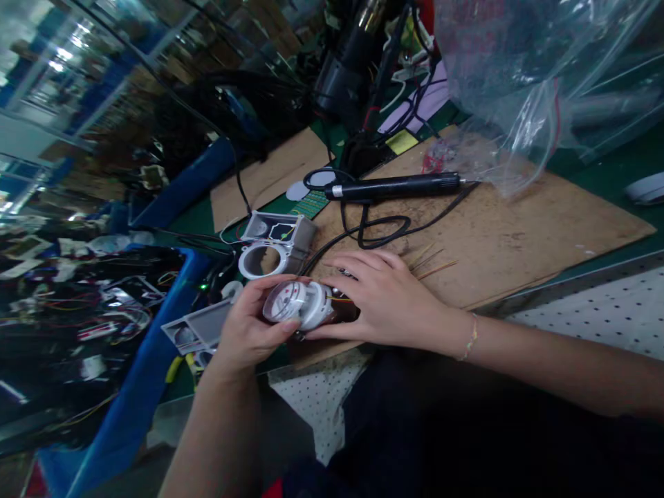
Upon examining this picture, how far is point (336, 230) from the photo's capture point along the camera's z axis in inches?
14.53

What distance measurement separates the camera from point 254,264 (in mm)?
390

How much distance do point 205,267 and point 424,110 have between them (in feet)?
2.052

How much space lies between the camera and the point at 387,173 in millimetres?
359

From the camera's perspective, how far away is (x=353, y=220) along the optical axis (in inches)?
14.04

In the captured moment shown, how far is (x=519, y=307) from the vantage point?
30.5cm

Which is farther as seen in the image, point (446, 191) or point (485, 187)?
point (446, 191)

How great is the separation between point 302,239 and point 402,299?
0.217 meters

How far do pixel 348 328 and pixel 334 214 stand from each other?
0.252 metres

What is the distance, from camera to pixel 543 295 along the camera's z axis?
11.11 inches

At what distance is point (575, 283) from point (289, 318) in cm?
39.4

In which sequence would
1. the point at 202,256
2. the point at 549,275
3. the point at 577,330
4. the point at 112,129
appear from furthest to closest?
the point at 112,129 → the point at 202,256 → the point at 577,330 → the point at 549,275

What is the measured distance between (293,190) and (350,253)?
0.324 m

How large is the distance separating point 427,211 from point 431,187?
4.1cm

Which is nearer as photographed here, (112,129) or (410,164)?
(410,164)

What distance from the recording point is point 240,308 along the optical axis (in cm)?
25.7

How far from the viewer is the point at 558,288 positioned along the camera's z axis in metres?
0.268

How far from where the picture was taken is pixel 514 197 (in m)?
0.221

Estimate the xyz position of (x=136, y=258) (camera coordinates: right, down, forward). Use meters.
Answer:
(-0.434, 0.029, 0.568)

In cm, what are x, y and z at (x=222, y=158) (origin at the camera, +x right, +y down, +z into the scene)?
(-30.1, -33.8, 67.9)

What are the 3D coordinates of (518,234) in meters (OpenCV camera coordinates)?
(0.210, -0.023, 0.212)

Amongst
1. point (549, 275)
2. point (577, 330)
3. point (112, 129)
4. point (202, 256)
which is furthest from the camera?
point (112, 129)
